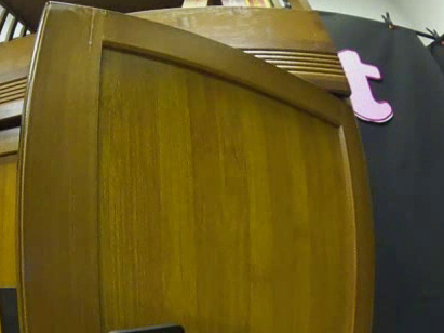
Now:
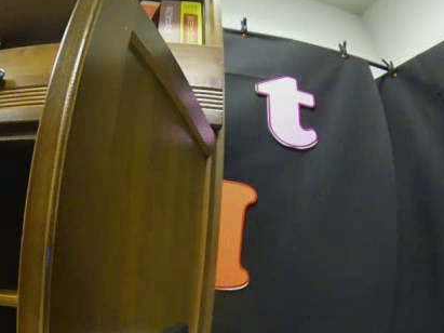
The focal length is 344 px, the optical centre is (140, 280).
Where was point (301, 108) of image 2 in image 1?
[370, 81]
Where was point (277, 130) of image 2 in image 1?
[354, 104]
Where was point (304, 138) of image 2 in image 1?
[380, 112]
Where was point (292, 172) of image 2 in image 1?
[377, 147]
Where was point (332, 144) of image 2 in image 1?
[407, 116]
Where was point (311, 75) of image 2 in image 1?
[368, 47]
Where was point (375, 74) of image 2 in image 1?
[424, 43]
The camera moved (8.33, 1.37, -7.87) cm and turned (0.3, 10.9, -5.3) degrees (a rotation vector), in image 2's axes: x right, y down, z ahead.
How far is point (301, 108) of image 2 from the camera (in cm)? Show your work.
Same point in image 1: (370, 81)
Lens distortion: too large to triangulate
Estimated depth ≈ 90.0 cm
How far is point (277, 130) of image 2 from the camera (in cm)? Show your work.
Same point in image 1: (354, 104)
Lens distortion: too large to triangulate
Estimated depth ≈ 90.5 cm
